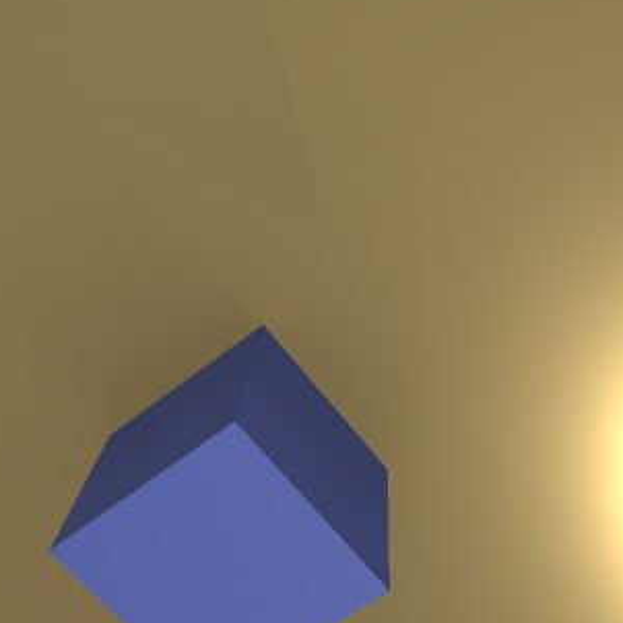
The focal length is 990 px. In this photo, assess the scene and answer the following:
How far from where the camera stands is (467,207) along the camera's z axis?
0.409 ft

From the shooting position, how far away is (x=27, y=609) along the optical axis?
152 millimetres

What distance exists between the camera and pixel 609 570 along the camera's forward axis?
0.143 m

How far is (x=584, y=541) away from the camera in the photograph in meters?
0.142

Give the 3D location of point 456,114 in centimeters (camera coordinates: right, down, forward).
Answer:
(1.8, -2.4, 12.1)

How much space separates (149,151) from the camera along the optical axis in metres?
0.125

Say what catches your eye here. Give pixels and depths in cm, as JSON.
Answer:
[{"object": "block", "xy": [232, 518], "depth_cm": 11.1}]

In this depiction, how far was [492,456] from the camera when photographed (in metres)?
0.137

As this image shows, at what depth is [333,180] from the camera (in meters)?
0.125

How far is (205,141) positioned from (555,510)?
0.071 m

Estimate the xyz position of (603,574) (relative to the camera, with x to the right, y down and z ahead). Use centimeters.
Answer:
(4.4, 3.9, 14.3)

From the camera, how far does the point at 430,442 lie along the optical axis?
5.40 inches
